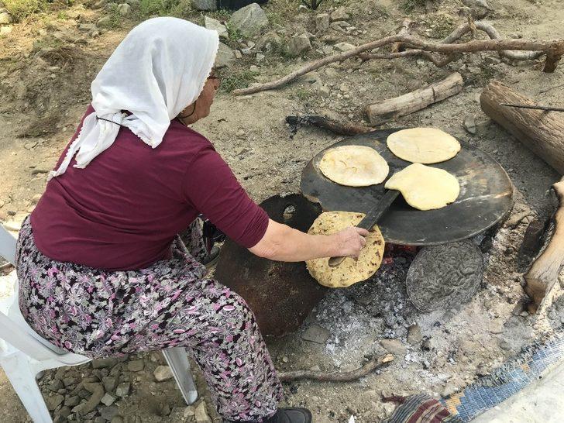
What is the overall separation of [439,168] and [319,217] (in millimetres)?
848

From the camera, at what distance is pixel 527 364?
92.3 inches

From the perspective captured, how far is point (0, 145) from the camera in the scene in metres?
4.44

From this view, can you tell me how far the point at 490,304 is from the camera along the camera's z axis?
265 cm

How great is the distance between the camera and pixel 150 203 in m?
1.66

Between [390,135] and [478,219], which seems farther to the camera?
[390,135]

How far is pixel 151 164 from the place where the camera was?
158cm

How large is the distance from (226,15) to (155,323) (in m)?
5.20

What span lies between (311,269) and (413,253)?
0.76m

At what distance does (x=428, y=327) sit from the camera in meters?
2.59

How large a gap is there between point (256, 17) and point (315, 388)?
4.70 metres

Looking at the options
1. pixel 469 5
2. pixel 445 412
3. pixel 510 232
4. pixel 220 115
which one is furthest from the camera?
pixel 469 5

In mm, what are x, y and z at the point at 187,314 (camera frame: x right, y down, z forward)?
(-366, 399, 1738)

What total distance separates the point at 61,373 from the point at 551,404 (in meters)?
2.49

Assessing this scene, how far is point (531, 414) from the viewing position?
185 centimetres

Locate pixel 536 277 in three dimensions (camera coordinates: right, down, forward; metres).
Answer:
(1.34, 0.35, 2.35)

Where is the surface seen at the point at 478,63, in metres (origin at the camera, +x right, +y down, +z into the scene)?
(2.00, -1.51, 4.55)

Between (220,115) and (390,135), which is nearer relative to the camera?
(390,135)

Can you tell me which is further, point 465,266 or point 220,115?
point 220,115

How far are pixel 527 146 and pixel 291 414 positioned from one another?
2.77 metres

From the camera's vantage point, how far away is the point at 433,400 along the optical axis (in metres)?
2.24

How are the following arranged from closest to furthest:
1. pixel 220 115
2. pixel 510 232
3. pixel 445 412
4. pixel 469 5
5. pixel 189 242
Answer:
pixel 445 412
pixel 189 242
pixel 510 232
pixel 220 115
pixel 469 5

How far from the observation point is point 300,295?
2.51m
